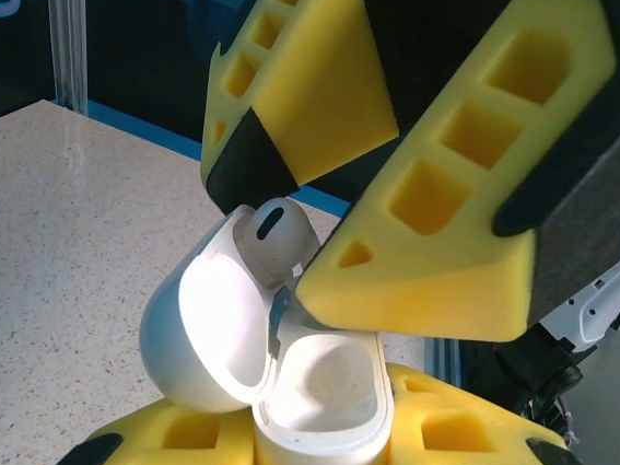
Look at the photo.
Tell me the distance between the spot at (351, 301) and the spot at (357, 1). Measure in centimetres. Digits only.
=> 6.9
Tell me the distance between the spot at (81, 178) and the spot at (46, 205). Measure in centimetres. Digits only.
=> 7.2
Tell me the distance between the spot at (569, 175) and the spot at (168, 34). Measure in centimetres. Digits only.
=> 75.5
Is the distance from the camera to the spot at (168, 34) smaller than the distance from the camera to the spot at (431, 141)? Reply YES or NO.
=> NO
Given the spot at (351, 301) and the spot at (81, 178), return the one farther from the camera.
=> spot at (81, 178)
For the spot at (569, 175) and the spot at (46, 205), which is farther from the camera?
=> spot at (46, 205)
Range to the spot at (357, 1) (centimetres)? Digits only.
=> 9.6
